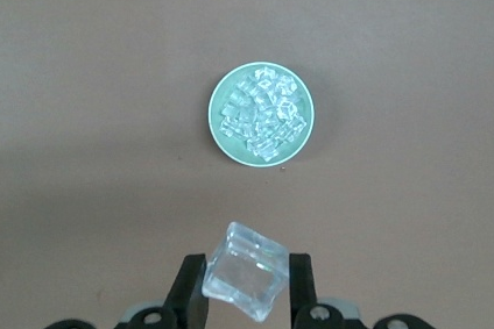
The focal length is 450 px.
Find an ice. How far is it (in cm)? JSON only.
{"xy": [246, 276], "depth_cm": 17.0}
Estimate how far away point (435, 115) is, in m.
0.64
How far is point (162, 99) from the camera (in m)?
0.62
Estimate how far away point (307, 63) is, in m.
0.62
